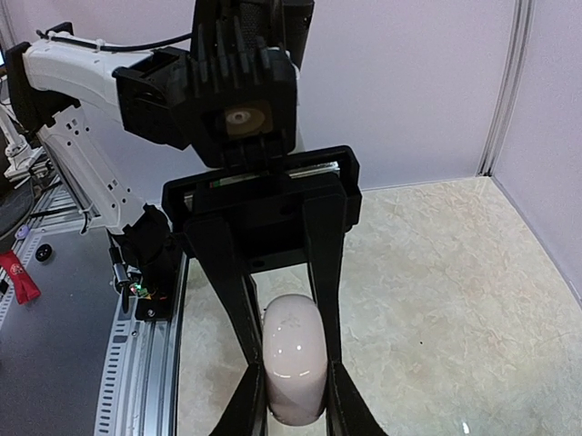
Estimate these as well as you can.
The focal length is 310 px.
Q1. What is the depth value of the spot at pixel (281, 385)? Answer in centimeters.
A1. ~8.0 centimeters

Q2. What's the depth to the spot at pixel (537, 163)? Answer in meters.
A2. ~0.511 meters

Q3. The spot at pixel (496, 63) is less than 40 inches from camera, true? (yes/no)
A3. Yes

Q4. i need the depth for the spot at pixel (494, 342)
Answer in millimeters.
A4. ~381 millimeters

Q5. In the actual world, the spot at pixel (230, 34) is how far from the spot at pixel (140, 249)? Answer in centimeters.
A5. ~42.1 centimeters

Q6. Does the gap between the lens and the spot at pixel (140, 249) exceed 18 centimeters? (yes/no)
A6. Yes

